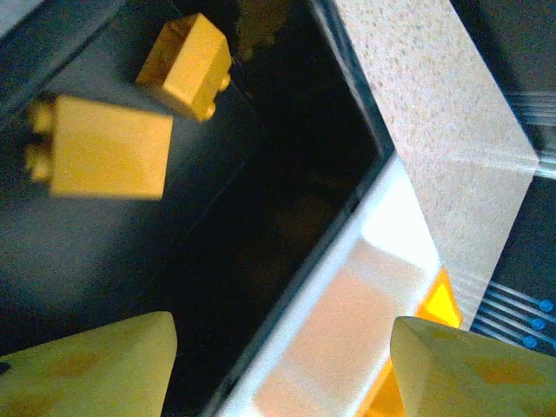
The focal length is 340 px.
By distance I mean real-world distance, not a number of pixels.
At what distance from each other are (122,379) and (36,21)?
7.1cm

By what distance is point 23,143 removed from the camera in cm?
12.7

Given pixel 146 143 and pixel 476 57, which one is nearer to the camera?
pixel 146 143

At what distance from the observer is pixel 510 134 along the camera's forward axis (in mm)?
483

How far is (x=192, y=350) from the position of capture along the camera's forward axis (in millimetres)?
143

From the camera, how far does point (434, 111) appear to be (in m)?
0.325

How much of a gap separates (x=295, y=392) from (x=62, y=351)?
200mm

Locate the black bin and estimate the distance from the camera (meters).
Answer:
[217, 217], 0.181 meters

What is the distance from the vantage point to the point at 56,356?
6.8 cm

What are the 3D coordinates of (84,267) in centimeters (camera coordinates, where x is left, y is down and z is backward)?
(8.9, 2.7, -15.4)

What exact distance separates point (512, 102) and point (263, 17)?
0.485m

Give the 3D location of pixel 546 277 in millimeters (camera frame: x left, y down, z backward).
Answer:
(-498, 129, -621)

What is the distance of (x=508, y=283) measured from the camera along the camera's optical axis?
0.660 meters

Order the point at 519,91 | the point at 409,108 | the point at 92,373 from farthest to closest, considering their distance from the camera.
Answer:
the point at 519,91
the point at 409,108
the point at 92,373

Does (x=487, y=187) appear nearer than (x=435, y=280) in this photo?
No

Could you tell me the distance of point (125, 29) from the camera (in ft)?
0.451

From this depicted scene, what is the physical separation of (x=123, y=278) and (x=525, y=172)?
67.2 centimetres

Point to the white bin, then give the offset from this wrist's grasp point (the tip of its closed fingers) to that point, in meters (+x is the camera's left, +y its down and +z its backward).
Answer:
[382,278], offset (-0.074, 0.016, -0.150)

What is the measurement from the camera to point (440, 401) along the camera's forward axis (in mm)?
66
